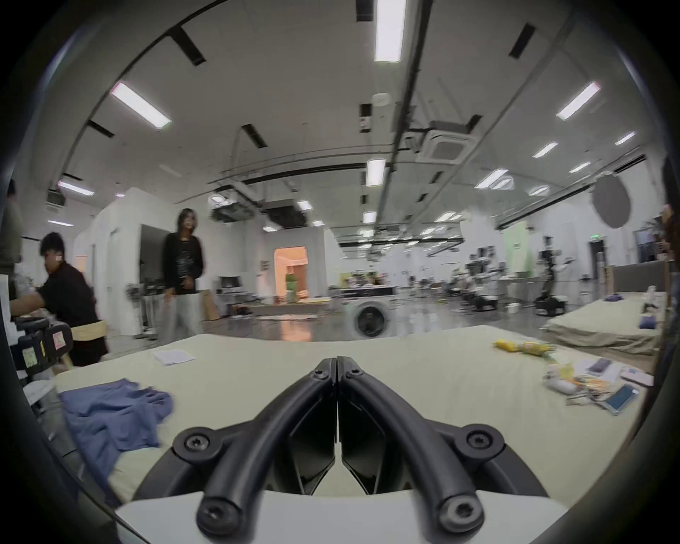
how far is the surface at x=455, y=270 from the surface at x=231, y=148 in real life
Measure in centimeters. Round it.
About 969cm.
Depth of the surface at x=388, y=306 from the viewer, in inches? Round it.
About 83in.
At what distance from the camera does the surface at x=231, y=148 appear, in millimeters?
About 5008mm.
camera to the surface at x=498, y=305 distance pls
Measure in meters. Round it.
About 4.31m.
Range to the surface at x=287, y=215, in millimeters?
About 6241mm.
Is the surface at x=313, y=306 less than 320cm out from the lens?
Yes.
